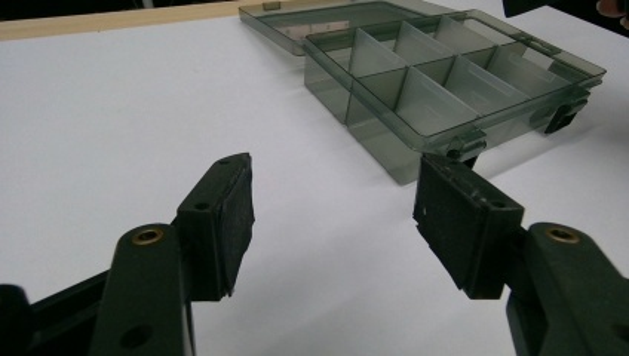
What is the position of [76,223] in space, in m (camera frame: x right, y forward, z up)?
(-0.121, 0.163, -0.023)

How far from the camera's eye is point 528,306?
2.69 inches

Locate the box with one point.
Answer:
(445, 89)

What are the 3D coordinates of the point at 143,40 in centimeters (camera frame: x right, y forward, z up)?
(-15.9, 29.7, 12.8)

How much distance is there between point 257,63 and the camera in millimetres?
289

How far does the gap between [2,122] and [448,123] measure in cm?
28.8

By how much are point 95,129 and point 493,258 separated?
0.774 feet

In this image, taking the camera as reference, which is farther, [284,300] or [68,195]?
[68,195]

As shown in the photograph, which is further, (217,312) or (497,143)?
(497,143)

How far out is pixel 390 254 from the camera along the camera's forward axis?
0.168 metres

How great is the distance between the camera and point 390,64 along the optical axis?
0.786ft

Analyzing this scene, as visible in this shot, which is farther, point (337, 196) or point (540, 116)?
point (540, 116)

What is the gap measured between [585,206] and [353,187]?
0.151 meters

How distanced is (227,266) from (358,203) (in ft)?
0.397

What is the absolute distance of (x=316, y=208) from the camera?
184 mm

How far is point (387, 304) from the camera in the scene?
0.491 ft

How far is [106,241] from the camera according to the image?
15.8cm

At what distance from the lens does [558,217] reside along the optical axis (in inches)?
7.75
